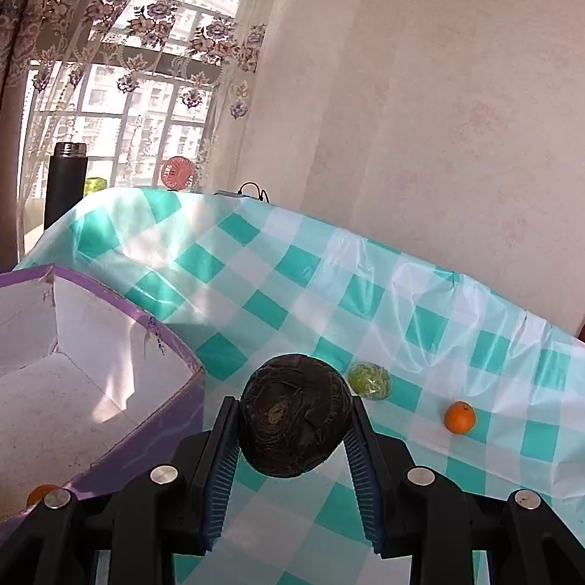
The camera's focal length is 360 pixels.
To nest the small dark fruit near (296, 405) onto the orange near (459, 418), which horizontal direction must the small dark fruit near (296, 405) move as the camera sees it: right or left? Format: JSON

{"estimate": "right"}

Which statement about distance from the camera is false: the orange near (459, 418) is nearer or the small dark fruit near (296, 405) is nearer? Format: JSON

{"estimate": "the orange is nearer"}

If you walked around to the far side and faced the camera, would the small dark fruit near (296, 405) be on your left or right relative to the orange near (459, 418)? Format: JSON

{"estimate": "right"}

